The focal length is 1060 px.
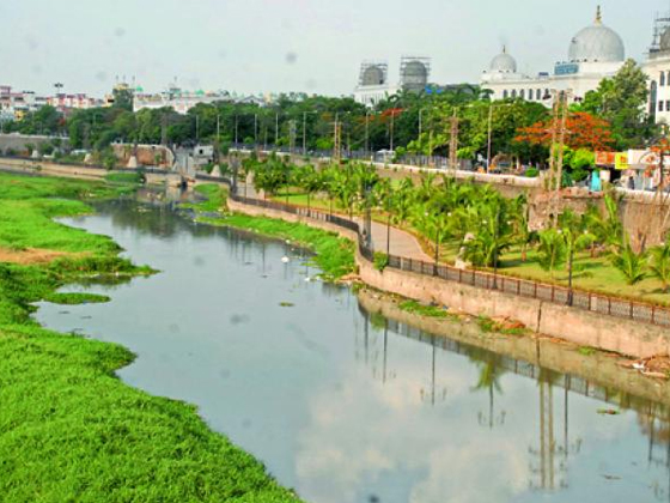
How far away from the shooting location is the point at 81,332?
4422 centimetres

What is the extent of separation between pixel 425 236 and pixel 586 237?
16.5 meters

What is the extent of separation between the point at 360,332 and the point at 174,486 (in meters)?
22.3

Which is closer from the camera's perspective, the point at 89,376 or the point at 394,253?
the point at 89,376

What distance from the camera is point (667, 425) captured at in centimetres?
3286

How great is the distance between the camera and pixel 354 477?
28558 millimetres

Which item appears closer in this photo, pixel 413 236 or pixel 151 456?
pixel 151 456

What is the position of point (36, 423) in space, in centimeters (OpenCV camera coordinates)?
(-795, 457, 2836)

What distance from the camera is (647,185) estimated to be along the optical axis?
6524cm

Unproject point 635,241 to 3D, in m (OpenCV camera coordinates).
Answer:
(15.87, -0.54, 55.58)

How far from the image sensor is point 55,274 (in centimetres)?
5745

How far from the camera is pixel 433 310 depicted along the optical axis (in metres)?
47.9

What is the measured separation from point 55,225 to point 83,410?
50931 millimetres

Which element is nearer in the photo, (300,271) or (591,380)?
(591,380)

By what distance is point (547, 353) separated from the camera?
40.8 metres

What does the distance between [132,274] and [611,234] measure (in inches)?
1032

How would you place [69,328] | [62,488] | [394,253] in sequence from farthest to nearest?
[394,253] > [69,328] > [62,488]

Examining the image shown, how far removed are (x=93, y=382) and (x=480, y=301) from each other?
19189 mm

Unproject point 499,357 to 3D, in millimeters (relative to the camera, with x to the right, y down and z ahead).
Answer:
(6413, 4128, 41178)

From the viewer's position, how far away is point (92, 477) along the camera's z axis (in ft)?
80.8

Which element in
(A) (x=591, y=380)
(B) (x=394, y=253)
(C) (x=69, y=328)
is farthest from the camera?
(B) (x=394, y=253)

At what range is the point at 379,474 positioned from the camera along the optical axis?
94.5 ft

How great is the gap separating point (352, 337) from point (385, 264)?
28.7 feet
